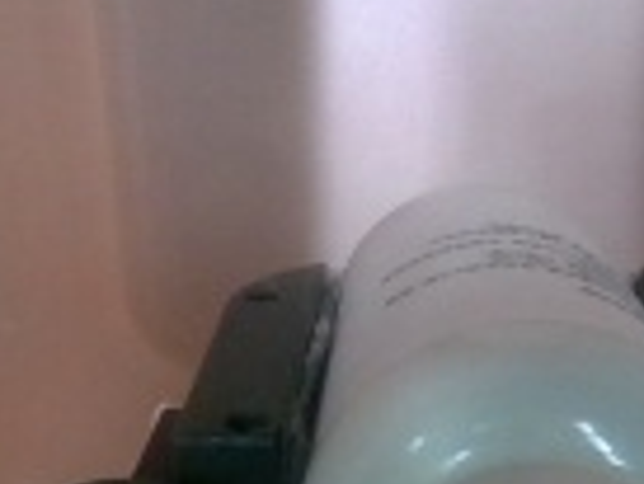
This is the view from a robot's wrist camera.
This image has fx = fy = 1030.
How far away from the viewer does the white bottle @ <514, 429> sit in cm? Answer in a sentence.

The z-distance from the camera to the white bottle @ <514, 429> is 6.8 centimeters.

distance from camera to the spot at <242, 472> in cm? Answer in a sentence.

From the lens, the spot at <242, 472> is about 7.6 centimeters away.

Does the spot at <16, 378> appear closer to the camera than the spot at <608, 476> in this picture?

No

What is the depth value of the spot at <284, 166> in cm? Tell me briefly.

The depth of the spot at <284, 166> is 18.3 centimeters.

If I'm looking through this camera, how far away is the spot at <35, 317> in cm? Answer in a sentence.

The image puts the spot at <35, 317> at a depth of 19.3 centimeters.

Estimate the distance between the camera and the spot at <199, 307>. Use cm. Answer in a sentence.

The range from the camera to the spot at <199, 307> is 19.1 centimeters.

In this picture, how far from the camera is the spot at <209, 86> in cm? Tell me briefly.

The spot at <209, 86> sits 17.9 centimeters from the camera.

